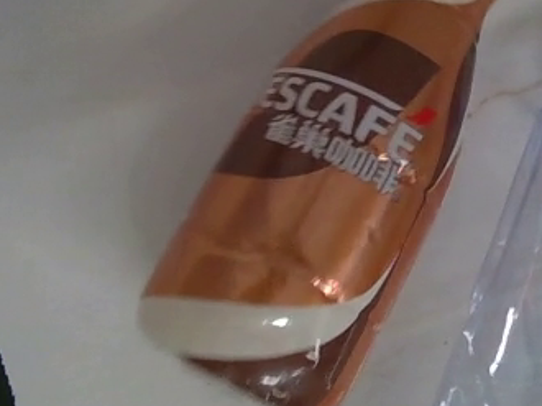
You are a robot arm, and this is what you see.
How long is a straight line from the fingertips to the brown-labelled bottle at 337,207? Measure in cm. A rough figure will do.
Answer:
about 6 cm
